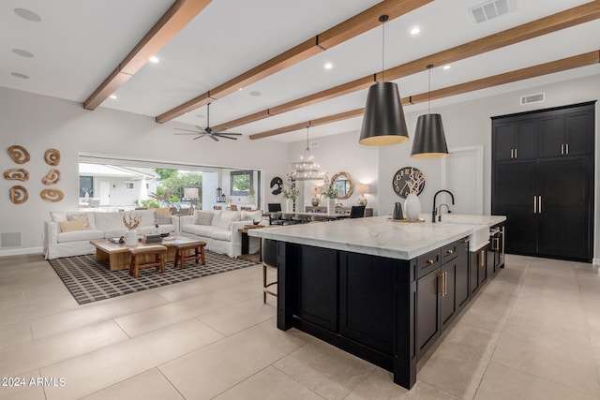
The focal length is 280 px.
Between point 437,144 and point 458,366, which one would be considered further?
point 437,144

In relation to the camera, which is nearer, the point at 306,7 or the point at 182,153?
the point at 306,7

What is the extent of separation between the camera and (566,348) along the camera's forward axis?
224cm

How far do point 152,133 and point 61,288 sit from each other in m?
5.03

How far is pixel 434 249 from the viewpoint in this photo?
2.07 m

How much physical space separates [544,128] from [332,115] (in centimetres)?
450

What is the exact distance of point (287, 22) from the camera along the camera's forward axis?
3447 millimetres

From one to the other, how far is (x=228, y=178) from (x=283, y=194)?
4.08 meters

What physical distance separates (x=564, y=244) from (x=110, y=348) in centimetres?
696

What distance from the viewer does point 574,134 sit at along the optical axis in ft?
16.7

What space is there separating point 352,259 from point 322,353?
768 millimetres

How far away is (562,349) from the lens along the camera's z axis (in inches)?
87.7

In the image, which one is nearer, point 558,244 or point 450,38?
point 450,38

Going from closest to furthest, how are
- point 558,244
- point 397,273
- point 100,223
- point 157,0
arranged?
point 397,273, point 157,0, point 558,244, point 100,223

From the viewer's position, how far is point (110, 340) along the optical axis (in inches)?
93.5

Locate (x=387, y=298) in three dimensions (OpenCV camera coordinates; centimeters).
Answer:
(59, 66, 192)

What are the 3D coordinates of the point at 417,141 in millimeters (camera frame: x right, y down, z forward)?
(1579, -780, 3824)

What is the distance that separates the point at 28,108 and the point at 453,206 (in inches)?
372

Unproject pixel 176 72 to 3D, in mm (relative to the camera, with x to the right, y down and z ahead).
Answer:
(-2105, -2177, 4867)

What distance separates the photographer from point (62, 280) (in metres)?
4.02

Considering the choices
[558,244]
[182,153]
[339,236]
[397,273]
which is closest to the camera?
[397,273]

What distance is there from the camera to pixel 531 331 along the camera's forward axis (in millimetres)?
2549

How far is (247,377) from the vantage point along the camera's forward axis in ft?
6.16
